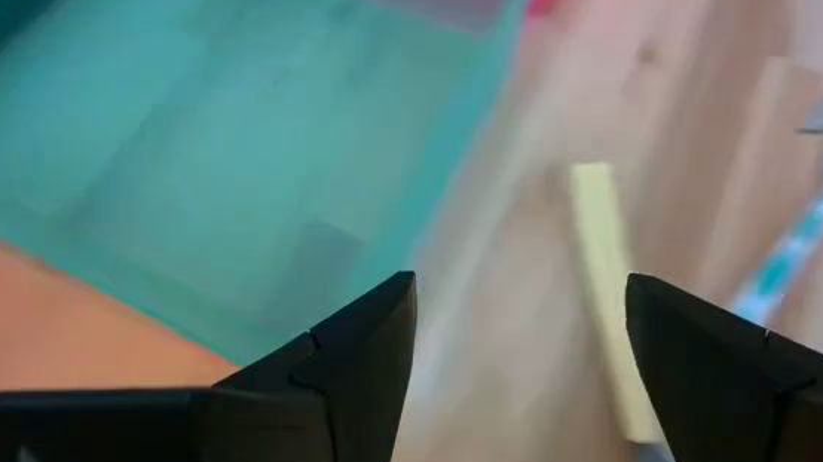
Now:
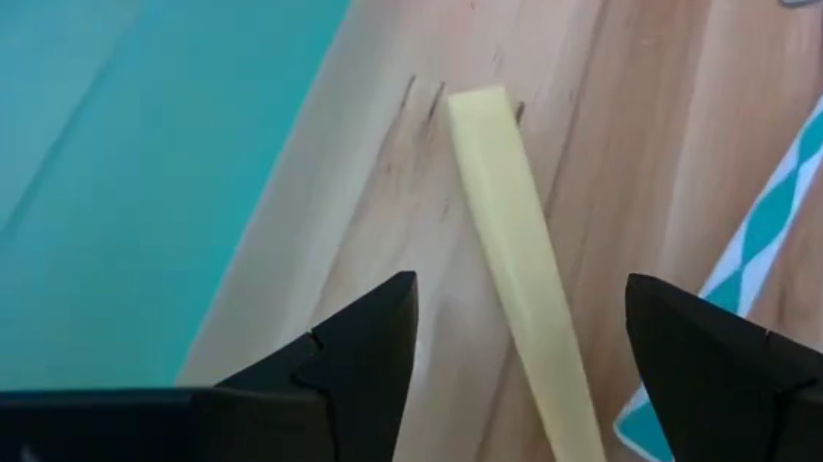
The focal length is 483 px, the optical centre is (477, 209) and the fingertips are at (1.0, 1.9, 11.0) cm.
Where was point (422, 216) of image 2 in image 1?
[534, 252]
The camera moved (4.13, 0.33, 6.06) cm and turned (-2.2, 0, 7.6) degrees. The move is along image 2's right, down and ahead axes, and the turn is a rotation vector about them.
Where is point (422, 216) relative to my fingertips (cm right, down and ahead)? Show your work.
In image 1: (534, 252)
Lens distortion: small
Corrected for the turn = (534, 252) rotated by (2.2, 0, -7.6) degrees = (538, 226)
Parallax in x = 538 - 422 = 116 px
Pixels from centre = 538 - 477 = 61 px
Depth = (focal length × move right - pixels from centre × move ahead) / parallax = (483 × 4.13 - 61 × 6.06) / 116 = (1994.79 - 369.66) / 116 = 1625.13 / 116 = 14.0 cm
Right of the camera = (x - centre x) × depth / focal length = (422 - 477) × 14.0 / 483 = -1.6 cm
Down from the camera = (y - centre y) × depth / focal length = (216 - 209) × 14.0 / 483 = 0.2 cm
From the fingertips = (right, down, depth) - fingertips = (-1.6, 0.2, 14.0) - (1.0, 1.9, 11.0) = (-2.6, -1.7, 3.0) cm
If I closed now, would that point be between the fingertips? no
